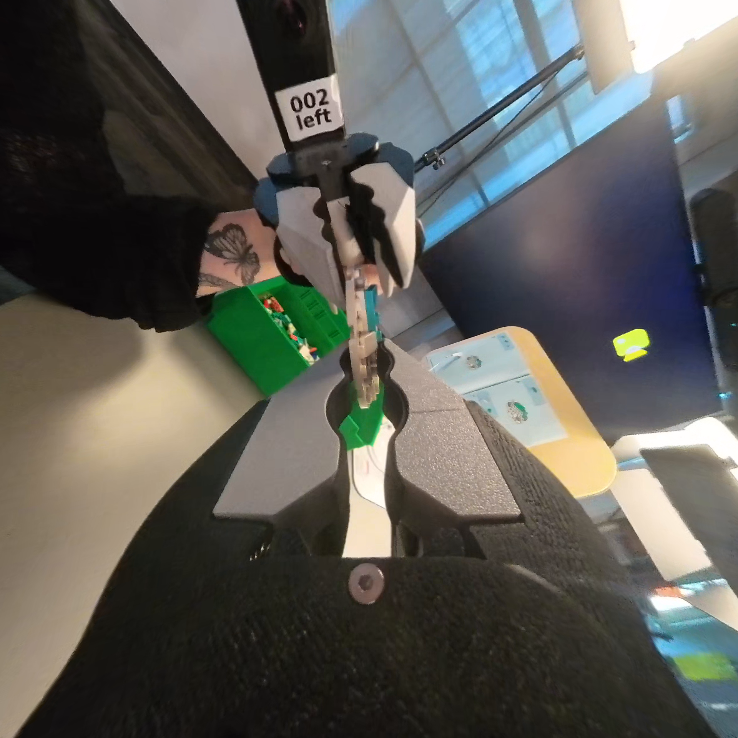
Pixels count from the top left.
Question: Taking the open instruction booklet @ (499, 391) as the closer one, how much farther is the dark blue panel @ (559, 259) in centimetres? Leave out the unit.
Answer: 78.4

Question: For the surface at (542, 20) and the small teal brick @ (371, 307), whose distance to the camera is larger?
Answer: surface at (542, 20)

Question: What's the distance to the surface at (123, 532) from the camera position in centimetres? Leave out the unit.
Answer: 25.8

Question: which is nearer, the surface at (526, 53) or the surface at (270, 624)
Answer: surface at (270, 624)

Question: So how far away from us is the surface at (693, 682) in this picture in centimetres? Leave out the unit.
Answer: 377.5

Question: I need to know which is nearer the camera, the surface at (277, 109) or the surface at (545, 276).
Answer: surface at (277, 109)

